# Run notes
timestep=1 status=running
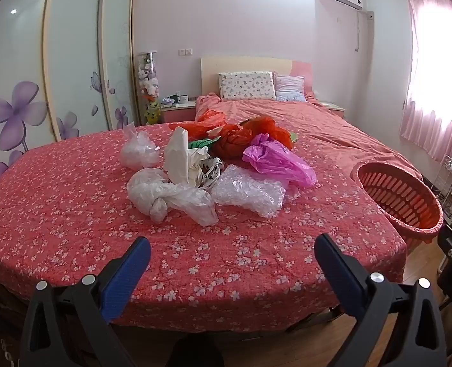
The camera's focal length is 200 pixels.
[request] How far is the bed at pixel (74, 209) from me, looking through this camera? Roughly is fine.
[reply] 0.3 m, roughly.
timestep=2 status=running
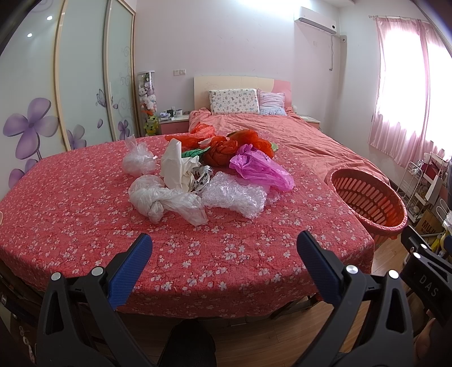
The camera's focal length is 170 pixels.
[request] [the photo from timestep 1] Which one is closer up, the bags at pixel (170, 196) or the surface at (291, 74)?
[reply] The bags at pixel (170, 196), I think.
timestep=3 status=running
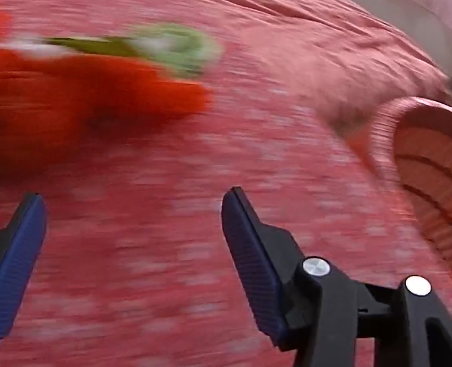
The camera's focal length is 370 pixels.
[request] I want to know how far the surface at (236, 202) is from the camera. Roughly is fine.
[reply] It's about 0.1 m away.
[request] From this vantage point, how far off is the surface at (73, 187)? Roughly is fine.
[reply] The surface at (73, 187) sits about 0.2 m away.
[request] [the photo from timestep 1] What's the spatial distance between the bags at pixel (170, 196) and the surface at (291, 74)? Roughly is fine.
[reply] 2.6 m or so.
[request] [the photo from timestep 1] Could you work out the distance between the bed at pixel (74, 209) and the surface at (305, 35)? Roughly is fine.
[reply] ~3.0 m
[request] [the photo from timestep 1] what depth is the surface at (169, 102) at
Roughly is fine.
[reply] Its depth is about 2.1 m.
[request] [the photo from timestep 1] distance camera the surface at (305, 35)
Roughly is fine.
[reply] Depth: 2.0 m.
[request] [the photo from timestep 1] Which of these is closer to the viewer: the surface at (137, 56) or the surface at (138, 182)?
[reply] Should be the surface at (138, 182).
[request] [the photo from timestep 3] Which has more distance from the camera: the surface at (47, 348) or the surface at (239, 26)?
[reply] I think the surface at (239, 26).
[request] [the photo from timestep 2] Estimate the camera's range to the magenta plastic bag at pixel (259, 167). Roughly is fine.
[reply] I'd say 0.3 m.
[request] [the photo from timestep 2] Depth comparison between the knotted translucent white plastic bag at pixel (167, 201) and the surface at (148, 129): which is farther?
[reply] I'd go with the surface at (148, 129).
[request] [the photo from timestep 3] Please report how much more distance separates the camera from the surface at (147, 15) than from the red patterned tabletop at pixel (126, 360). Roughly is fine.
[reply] 0.2 m farther.
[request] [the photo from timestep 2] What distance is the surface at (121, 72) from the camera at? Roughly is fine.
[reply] Close to 1.5 m.
